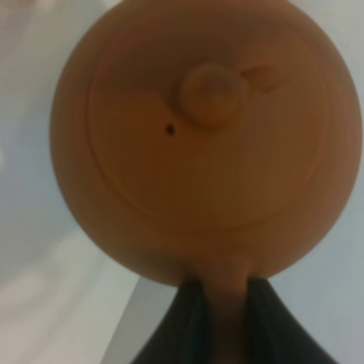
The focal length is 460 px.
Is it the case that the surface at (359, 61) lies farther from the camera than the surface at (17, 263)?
Yep
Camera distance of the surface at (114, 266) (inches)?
12.7 inches
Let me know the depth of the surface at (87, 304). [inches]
12.3 inches
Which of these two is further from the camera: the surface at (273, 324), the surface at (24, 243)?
The surface at (24, 243)
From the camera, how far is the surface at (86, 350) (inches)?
13.2 inches
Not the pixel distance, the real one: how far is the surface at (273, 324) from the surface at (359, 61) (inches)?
10.8 inches
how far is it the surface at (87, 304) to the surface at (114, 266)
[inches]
1.2 inches
